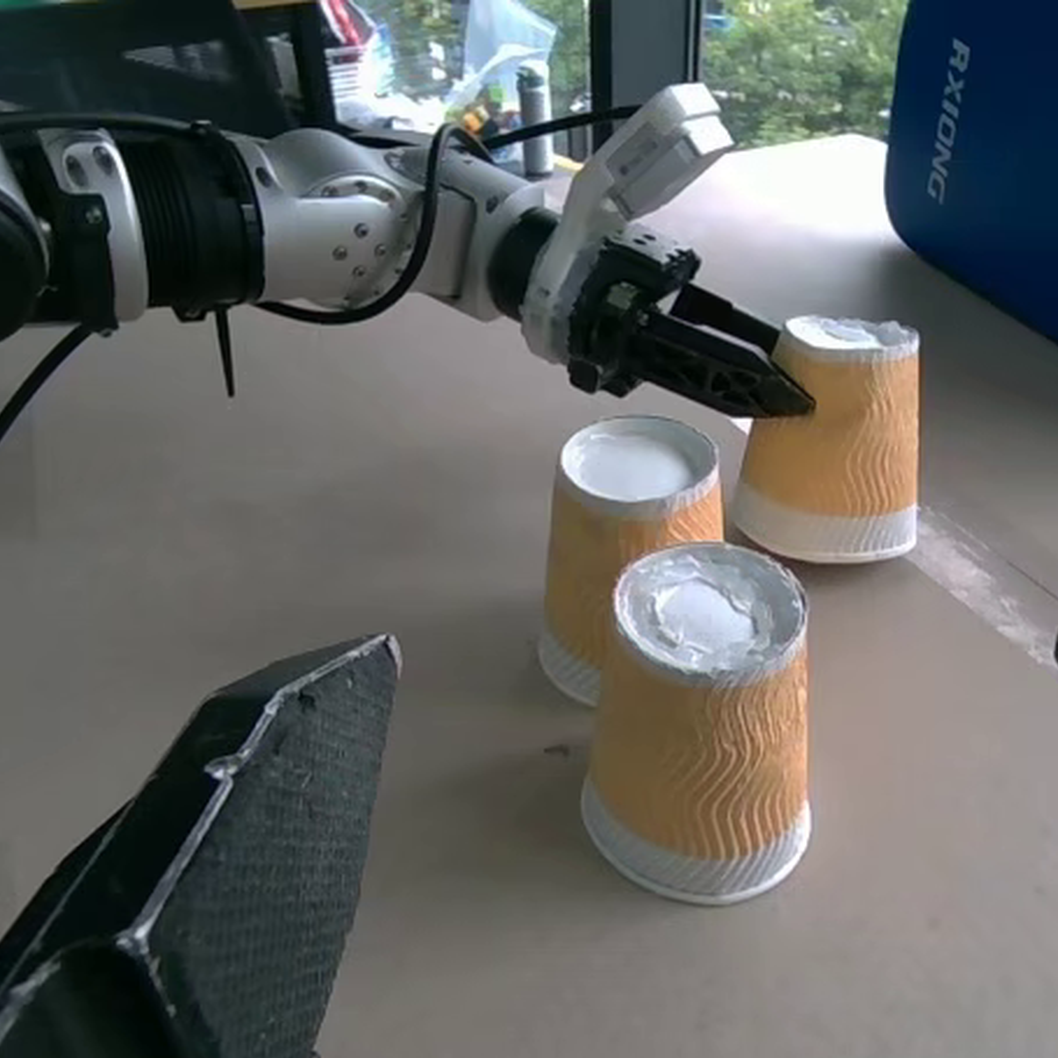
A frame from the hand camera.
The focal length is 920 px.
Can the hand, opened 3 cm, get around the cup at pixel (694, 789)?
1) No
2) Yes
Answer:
1
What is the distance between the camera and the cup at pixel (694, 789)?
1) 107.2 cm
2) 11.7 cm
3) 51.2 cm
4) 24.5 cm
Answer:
4
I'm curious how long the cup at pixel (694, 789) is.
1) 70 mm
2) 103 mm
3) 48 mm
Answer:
2
